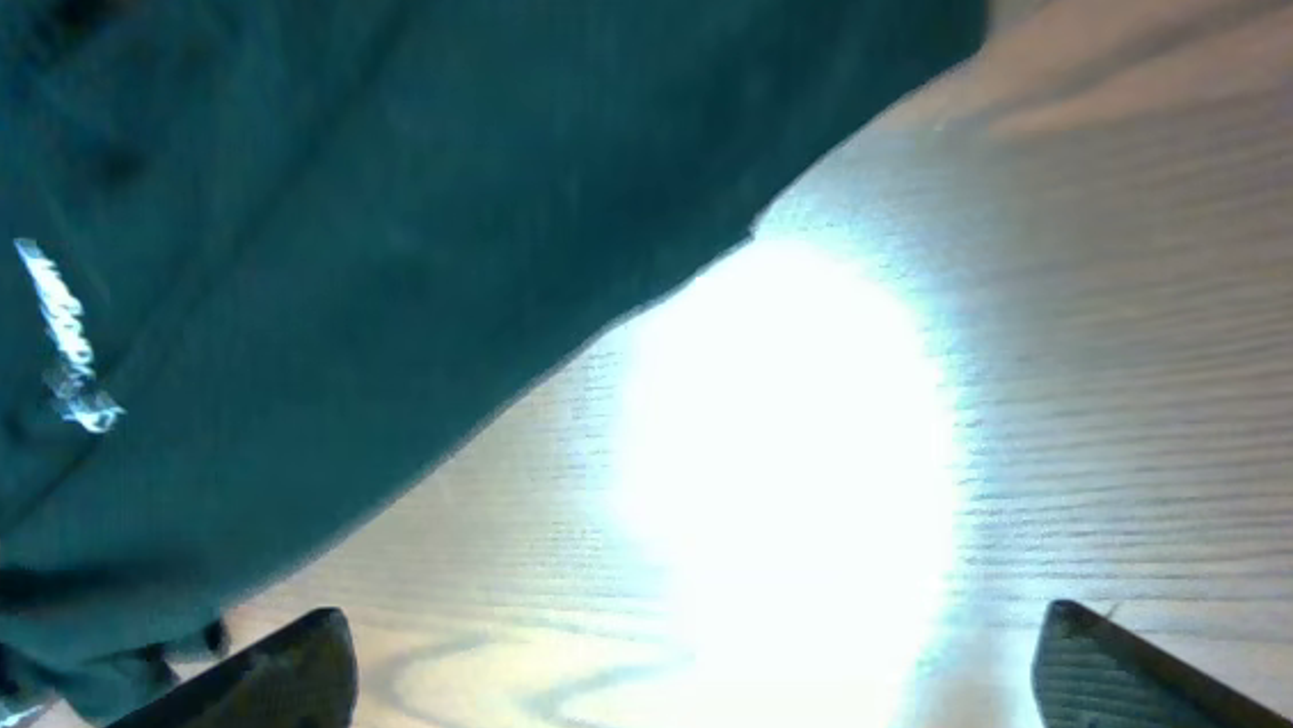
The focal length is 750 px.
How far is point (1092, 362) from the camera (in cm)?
20.1
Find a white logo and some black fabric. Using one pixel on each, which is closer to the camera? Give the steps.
White logo: pixel (88, 408), depth ≈ 30.2 cm
Black fabric: pixel (353, 186), depth ≈ 22.4 cm
Depths: 22.4 < 30.2
Answer: black fabric
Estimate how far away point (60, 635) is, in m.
0.359
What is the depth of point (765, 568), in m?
0.270
